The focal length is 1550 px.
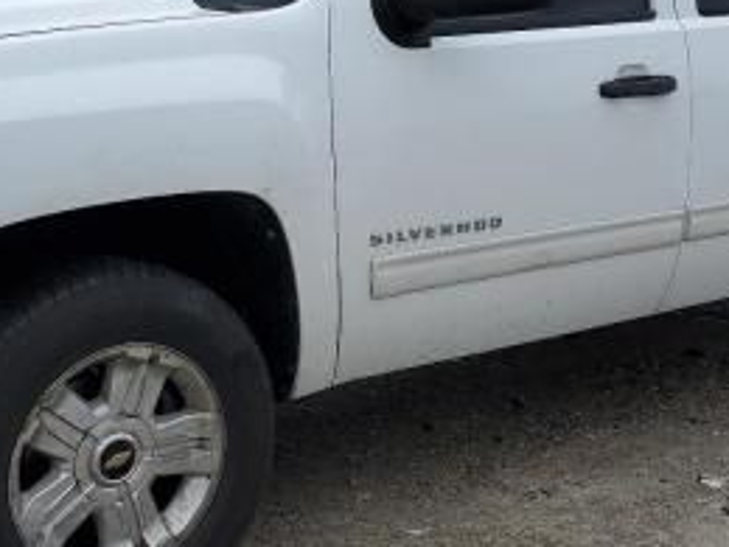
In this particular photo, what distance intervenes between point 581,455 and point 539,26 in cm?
142

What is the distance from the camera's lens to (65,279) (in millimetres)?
3181

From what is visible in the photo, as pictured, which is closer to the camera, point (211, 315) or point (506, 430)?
point (211, 315)

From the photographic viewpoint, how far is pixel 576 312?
168 inches

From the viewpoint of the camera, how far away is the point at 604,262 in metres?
4.23

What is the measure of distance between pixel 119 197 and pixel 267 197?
384mm

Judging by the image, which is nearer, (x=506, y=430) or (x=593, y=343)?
(x=506, y=430)

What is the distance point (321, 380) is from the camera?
12.2 ft

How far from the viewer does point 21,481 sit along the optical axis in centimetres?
322

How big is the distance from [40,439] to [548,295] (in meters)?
1.51

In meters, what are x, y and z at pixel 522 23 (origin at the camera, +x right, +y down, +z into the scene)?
(0.41, -0.64, 3.99)

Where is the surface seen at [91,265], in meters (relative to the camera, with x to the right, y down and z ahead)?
(-0.58, -0.02, 3.25)

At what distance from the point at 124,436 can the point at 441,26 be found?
1264 mm

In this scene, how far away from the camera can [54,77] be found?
307 cm

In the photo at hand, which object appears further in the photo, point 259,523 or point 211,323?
point 259,523

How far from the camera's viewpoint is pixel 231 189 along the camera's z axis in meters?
3.33

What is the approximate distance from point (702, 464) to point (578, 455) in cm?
36

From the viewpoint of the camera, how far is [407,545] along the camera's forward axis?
4030 mm

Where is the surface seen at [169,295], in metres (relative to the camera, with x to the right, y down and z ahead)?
(-0.42, 0.05, 3.29)

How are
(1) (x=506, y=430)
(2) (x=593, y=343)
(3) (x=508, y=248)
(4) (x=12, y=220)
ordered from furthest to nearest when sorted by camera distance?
1. (2) (x=593, y=343)
2. (1) (x=506, y=430)
3. (3) (x=508, y=248)
4. (4) (x=12, y=220)

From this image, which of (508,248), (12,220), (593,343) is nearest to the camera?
(12,220)

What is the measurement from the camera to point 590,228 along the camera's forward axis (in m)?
4.14

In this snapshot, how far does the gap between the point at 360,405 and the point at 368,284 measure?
1.57 metres
